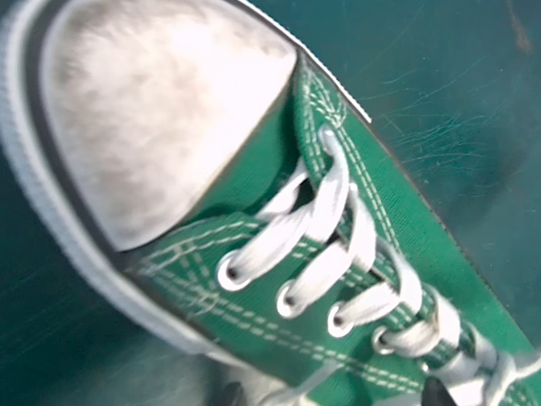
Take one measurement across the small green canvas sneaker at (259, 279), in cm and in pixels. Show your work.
Physical span ≈ 8.5 cm
Edges: (174, 346), (402, 169)
Span in the image = √((402 - 174)² + (346 - 169)²) = 289 px
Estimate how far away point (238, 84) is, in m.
0.10
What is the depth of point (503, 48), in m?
0.22
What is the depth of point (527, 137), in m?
0.23
